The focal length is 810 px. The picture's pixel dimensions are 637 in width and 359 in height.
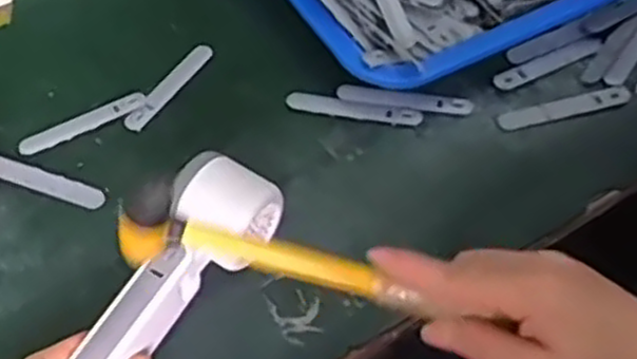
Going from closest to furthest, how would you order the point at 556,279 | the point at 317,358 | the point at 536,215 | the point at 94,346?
the point at 556,279, the point at 94,346, the point at 317,358, the point at 536,215

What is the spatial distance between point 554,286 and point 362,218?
0.599ft

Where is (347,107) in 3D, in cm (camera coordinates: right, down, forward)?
(2.0, -5.2, 58.7)

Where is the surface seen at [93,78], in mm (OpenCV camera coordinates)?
(-172, -77, 604)

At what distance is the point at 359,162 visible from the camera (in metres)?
0.57

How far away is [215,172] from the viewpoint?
489 mm

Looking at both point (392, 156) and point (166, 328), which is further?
point (392, 156)

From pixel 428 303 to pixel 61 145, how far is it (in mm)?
299

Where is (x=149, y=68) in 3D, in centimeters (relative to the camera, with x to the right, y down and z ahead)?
(-12.9, -8.5, 60.8)

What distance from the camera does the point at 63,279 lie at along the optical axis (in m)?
0.49

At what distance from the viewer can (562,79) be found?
618mm

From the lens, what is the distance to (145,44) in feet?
2.06

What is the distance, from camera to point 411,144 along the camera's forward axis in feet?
1.88

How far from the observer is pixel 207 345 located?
1.543 ft

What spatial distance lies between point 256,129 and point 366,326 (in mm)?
172

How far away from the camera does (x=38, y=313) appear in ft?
1.57

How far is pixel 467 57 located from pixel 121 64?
0.26 m

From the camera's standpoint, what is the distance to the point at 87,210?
1.732 feet

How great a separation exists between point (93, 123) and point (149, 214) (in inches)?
9.13

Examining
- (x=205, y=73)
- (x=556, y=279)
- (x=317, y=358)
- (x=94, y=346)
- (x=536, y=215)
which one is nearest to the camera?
(x=556, y=279)

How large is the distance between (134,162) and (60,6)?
0.18m

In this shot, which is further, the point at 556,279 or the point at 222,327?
the point at 222,327
